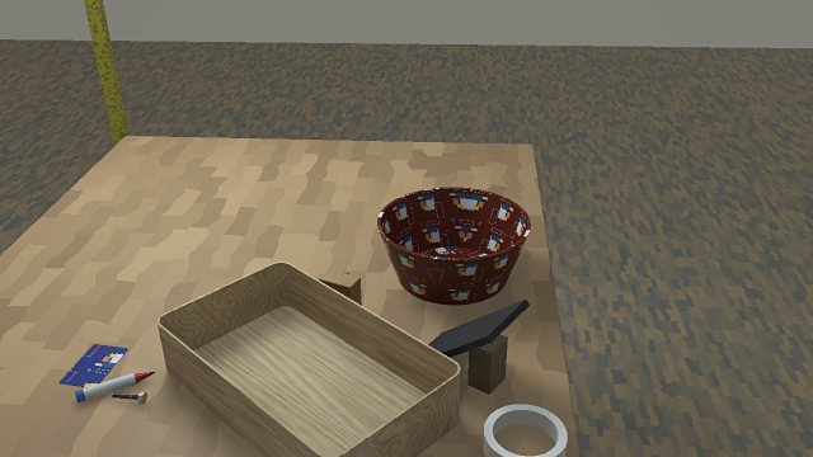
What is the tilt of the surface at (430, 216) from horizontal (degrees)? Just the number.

73

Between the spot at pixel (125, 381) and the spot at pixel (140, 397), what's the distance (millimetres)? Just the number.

43

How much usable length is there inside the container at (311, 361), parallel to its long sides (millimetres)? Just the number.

355

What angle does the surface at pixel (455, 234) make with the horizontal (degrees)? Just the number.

72

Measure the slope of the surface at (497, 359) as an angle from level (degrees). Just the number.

90

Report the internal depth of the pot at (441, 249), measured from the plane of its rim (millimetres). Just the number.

96

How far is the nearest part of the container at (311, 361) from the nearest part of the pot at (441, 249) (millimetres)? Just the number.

120

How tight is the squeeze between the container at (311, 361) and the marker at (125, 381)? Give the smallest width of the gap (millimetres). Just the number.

16

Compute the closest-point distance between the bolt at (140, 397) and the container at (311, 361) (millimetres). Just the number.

44

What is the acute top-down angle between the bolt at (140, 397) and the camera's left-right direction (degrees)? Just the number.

8

